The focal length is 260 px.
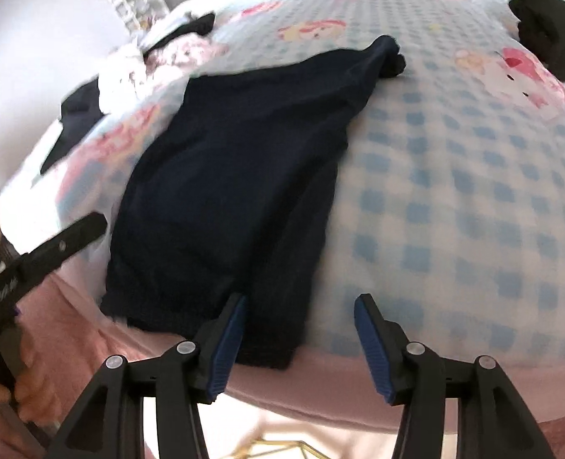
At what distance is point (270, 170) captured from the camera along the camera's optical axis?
0.158m

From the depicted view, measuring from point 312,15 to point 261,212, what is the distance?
0.467 metres

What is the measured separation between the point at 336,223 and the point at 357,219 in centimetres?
1.2

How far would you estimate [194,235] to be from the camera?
151mm

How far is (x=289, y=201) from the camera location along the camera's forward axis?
148 millimetres

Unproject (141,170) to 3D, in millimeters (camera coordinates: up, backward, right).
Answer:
(52, -196, -125)

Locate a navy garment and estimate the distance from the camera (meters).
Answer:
(234, 188), 0.159 meters

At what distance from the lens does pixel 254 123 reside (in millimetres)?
183

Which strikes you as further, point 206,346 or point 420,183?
point 420,183

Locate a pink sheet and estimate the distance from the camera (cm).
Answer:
(341, 391), 11.0 cm

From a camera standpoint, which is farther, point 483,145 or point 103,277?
point 103,277

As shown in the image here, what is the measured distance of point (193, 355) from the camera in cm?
7.3

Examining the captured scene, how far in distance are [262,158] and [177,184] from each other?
0.214 feet

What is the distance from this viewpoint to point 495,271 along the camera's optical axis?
0.097 metres

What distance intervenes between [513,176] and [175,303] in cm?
22.9

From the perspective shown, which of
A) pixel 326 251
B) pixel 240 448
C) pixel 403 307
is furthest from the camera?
pixel 240 448

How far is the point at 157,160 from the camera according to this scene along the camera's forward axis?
0.644 ft

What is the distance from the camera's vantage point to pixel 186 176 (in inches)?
6.88

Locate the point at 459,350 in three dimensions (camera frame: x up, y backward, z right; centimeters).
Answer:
(-5.9, -9.1, 8.5)
